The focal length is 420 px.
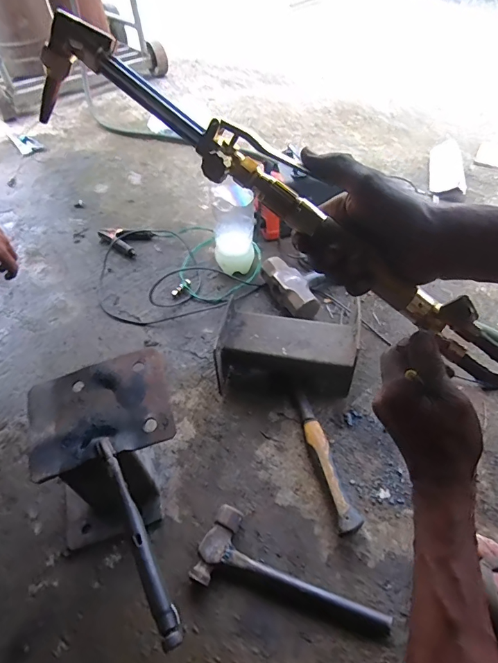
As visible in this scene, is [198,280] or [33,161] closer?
[198,280]

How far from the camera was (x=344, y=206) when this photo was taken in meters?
0.355

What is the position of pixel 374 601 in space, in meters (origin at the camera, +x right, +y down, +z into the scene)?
(0.167, 0.358, 0.557)

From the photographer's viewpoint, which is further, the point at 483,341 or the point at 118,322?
the point at 118,322

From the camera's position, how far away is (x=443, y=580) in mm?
297

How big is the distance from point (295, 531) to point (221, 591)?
0.130 m

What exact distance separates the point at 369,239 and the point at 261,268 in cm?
59.0

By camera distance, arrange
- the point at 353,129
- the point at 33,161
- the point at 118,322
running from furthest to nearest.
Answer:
the point at 353,129, the point at 33,161, the point at 118,322

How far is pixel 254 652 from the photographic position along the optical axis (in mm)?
535

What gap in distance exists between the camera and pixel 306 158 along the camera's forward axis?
33.8cm

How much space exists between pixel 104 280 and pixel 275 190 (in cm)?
75.2

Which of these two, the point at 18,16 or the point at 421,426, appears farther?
the point at 18,16

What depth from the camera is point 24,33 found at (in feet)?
4.883

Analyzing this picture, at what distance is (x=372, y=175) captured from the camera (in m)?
0.312

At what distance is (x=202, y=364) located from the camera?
834mm

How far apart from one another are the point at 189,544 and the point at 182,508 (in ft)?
0.181

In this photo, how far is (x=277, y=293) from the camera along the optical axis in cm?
90.7

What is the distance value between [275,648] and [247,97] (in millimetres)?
1800

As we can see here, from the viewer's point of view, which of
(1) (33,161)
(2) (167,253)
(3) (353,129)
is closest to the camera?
(2) (167,253)

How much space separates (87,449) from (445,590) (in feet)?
1.224

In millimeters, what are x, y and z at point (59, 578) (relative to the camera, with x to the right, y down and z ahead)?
(-268, 349, 606)

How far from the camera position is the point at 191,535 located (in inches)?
24.84

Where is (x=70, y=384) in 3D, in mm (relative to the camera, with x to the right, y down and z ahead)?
(-224, 67, 534)
